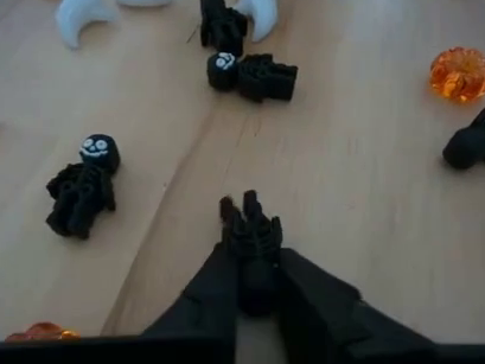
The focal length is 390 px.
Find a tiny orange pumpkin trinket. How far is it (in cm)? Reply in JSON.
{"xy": [463, 71], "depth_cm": 13.0}
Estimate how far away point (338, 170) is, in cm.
11.9
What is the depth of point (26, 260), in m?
0.103
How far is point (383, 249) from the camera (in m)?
0.105
